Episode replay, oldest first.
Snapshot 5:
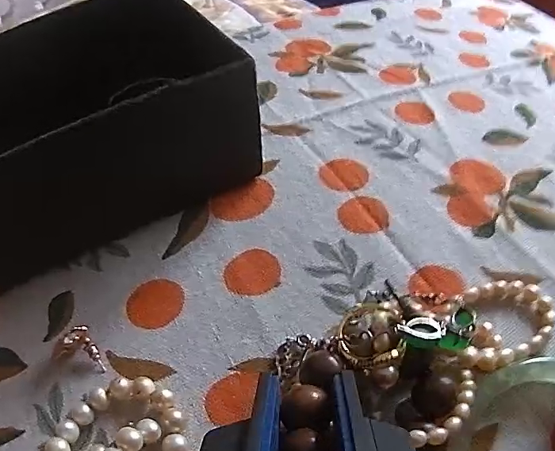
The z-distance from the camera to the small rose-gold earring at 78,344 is 15 centimetres.
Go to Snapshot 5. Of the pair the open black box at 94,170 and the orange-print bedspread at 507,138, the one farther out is the orange-print bedspread.
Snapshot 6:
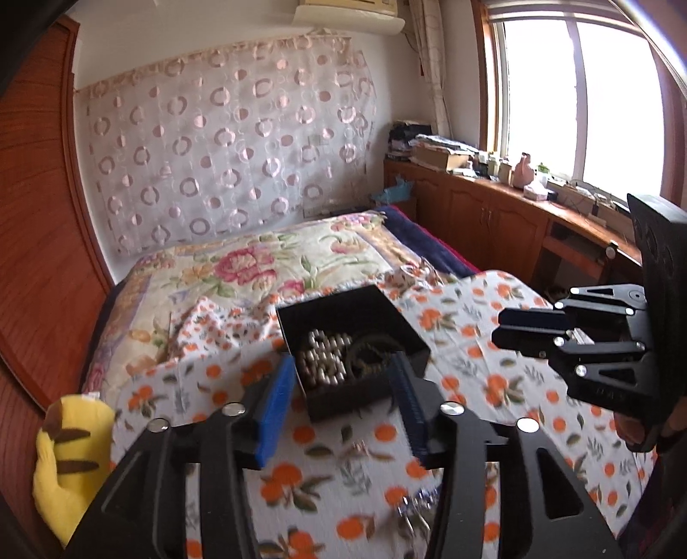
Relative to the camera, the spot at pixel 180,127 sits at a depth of 132 centimetres.
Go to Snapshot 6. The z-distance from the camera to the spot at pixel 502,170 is 138 centimetres.
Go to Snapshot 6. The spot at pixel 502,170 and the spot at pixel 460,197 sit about 38 centimetres from each other.
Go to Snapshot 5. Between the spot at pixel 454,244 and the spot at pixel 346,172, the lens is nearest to the spot at pixel 454,244.
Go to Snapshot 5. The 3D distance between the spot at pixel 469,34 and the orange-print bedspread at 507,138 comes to 12 centimetres.
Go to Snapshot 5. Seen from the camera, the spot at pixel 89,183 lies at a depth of 16 centimetres.
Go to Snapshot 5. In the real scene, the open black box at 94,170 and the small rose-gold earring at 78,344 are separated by 6 centimetres, point to point.
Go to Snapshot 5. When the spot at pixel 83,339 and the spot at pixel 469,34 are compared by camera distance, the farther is the spot at pixel 469,34.
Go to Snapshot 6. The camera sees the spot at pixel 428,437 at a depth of 7 centimetres.
